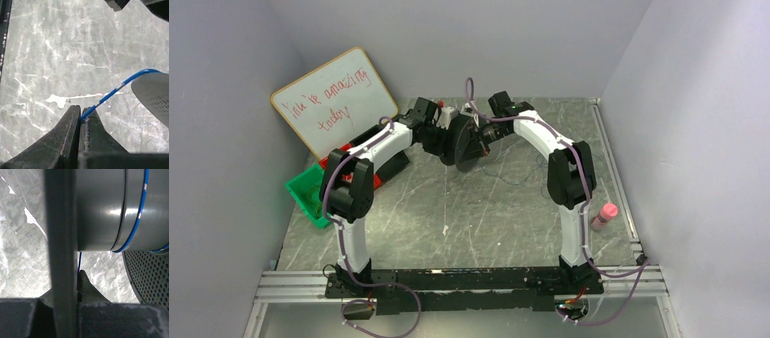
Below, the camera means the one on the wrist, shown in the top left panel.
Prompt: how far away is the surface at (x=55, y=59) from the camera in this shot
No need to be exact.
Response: Approximately 394mm.

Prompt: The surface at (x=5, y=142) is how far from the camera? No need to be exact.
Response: Approximately 416mm.

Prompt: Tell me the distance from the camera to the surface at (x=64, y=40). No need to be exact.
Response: Approximately 391mm.

